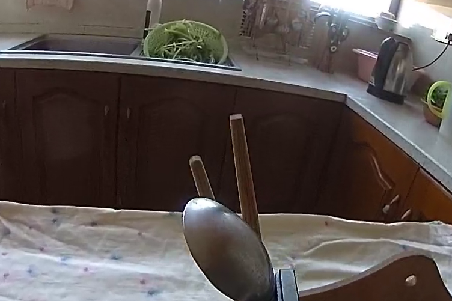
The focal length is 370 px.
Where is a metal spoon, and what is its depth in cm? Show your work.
Pixel: (232, 257)
Edge pixels: (204, 273), (252, 230)
Apparent span = sqrt((252 - 204)^2 + (273 - 230)^2) = 64 px
Real span ≈ 1.8 cm
Distance from the camera = focal length * real span / apparent span = 370 * 1.8 / 64 = 10.4 cm
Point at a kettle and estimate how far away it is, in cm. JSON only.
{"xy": [396, 62], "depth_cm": 121.4}
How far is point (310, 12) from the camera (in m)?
1.387
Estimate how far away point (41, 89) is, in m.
0.949
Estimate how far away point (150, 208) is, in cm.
124.2
